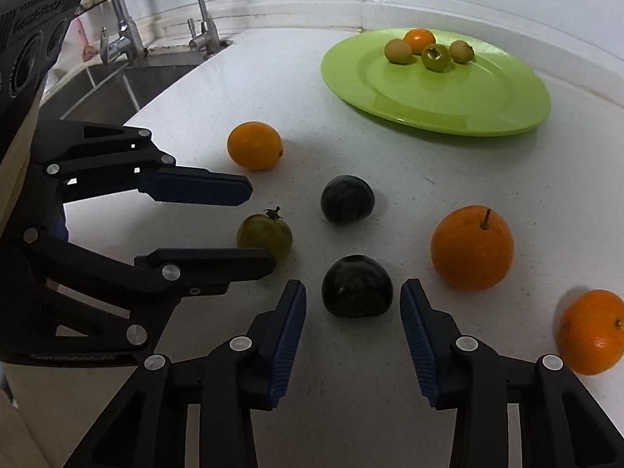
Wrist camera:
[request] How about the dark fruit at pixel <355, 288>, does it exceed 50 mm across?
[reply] no
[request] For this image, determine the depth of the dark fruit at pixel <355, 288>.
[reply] ~0.117 m
